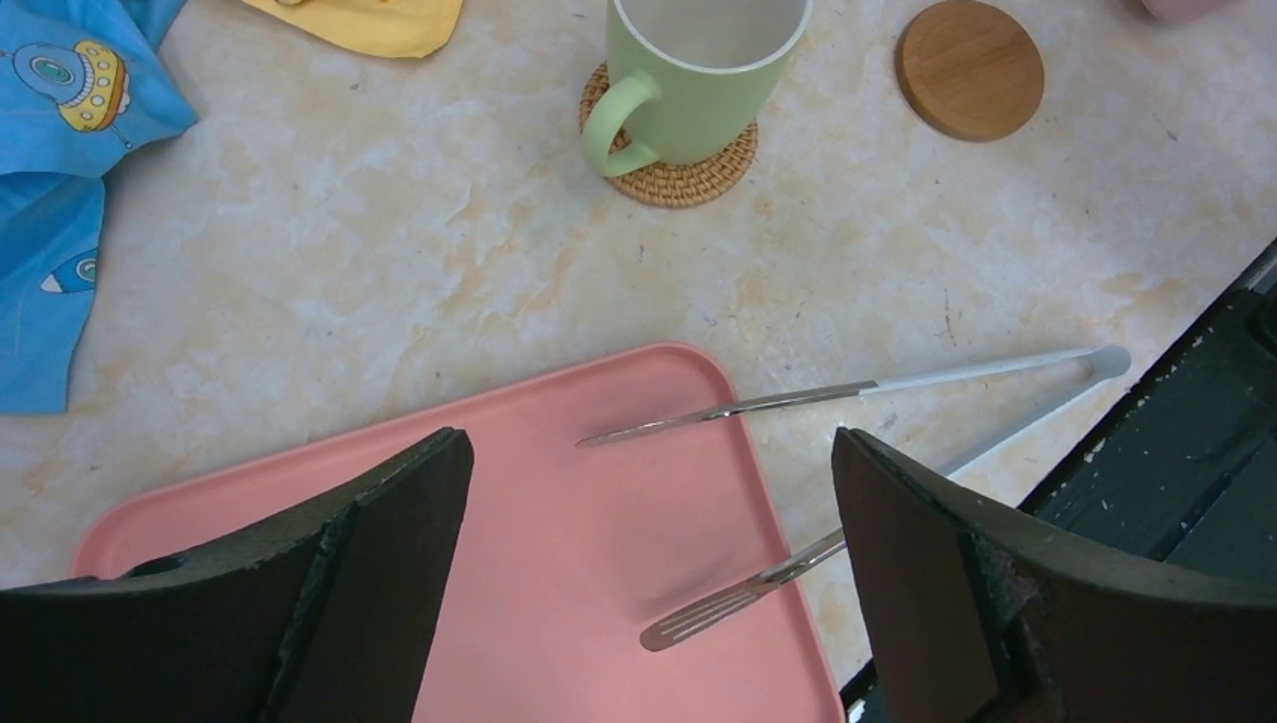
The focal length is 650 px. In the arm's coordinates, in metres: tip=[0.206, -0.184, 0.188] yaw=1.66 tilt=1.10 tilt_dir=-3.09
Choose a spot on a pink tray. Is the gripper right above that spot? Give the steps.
Pink tray: pixel (609, 530)
Spot straight below the gripper: (619, 483)
Gap right in the image ≈ -0.005 m
Gap up in the image ≈ -0.022 m
Image right, in the arm's axes = (cos(yaw), sin(yaw)) = (cos(1.66), sin(1.66)) = (-0.089, 0.996)
Image up, in the arm's axes = (-sin(yaw), cos(yaw)) = (-0.996, -0.089)
Move = gap right · image right + gap up · image up = -0.005 · (-0.089, 0.996) + (-0.022) · (-0.996, -0.089) = (0.022, -0.003) m
Goal = tip + move = (0.206, -0.184) + (0.022, -0.003) = (0.228, -0.187) m
Length of the move = √(0.022² + (-0.003)²) = 0.022 m
Lined up (within 0.02 m)? 0.022 ≥ 0.02, so no
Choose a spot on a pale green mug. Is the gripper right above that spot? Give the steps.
Pale green mug: pixel (702, 106)
Spot straight below the gripper: (619, 483)
Gap right in the image ≈ 0.030 m
Gap up in the image ≈ 0.151 m
Image right, in the arm's axes = (cos(yaw), sin(yaw)) = (cos(1.66), sin(1.66)) = (-0.089, 0.996)
Image up, in the arm's axes = (-sin(yaw), cos(yaw)) = (-0.996, -0.089)
Move = gap right · image right + gap up · image up = 0.030 · (-0.089, 0.996) + 0.151 · (-0.996, -0.089) = (-0.153, 0.016) m
Goal = tip + move = (0.206, -0.184) + (-0.153, 0.016) = (0.053, -0.168) m
Length of the move = √((-0.153)² + 0.016²) = 0.154 m
Lined up (within 0.02 m)? 0.154 ≥ 0.02, so no
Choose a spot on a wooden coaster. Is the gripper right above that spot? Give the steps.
Wooden coaster: pixel (969, 59)
Spot straight below the gripper: (619, 483)
Gap right in the image ≈ 0.203 m
Gap up in the image ≈ 0.247 m
Image right, in the arm's axes = (cos(yaw), sin(yaw)) = (cos(1.66), sin(1.66)) = (-0.089, 0.996)
Image up, in the arm's axes = (-sin(yaw), cos(yaw)) = (-0.996, -0.089)
Move = gap right · image right + gap up · image up = 0.203 · (-0.089, 0.996) + 0.247 · (-0.996, -0.089) = (-0.264, 0.180) m
Goal = tip + move = (0.206, -0.184) + (-0.264, 0.180) = (-0.058, -0.004) m
Length of the move = √((-0.264)² + 0.180²) = 0.320 m
Lined up (within 0.02 m)? 0.320 ≥ 0.02, so no
